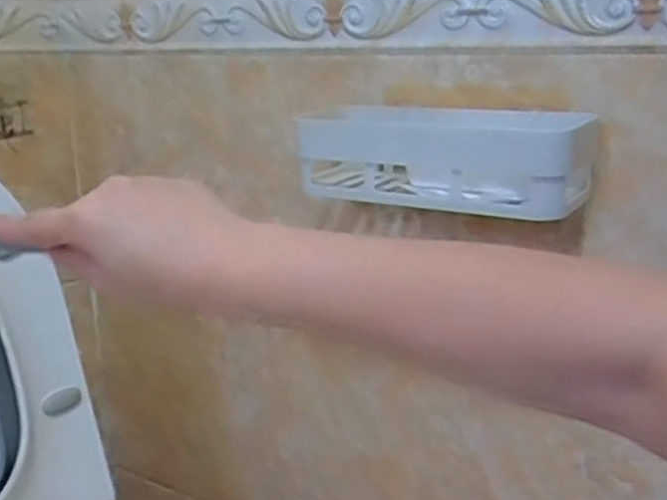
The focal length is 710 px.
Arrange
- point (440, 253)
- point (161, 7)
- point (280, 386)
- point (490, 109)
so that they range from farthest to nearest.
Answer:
point (280, 386)
point (161, 7)
point (490, 109)
point (440, 253)

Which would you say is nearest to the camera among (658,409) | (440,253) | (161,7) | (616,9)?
(658,409)

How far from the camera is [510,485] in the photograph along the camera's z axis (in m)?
0.70

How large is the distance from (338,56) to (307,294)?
1.174 feet

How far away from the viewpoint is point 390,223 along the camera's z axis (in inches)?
26.85

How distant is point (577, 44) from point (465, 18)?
9.1 centimetres

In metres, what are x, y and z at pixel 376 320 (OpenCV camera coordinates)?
(0.022, 0.035, 0.354)

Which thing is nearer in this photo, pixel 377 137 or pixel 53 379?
pixel 377 137

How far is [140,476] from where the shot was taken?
1030 mm

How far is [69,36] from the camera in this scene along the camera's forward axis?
82.4 cm

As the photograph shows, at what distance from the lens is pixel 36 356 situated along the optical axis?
2.122ft

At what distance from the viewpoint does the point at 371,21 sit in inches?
24.31

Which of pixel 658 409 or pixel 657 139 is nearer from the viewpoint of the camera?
pixel 658 409

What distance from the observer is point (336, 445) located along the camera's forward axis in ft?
2.65

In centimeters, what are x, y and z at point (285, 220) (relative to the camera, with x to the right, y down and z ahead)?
(-4.9, -3.1, 75.5)

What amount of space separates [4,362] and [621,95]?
1.810 ft

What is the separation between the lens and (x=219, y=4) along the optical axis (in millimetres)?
702

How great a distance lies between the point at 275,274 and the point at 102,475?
44.1 cm

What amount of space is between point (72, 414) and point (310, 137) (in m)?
0.34

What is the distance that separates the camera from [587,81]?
1.801 ft

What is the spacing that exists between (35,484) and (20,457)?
0.116 ft

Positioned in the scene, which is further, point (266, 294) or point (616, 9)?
point (616, 9)

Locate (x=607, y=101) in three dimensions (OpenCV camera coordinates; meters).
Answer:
(0.218, -0.119, 0.550)
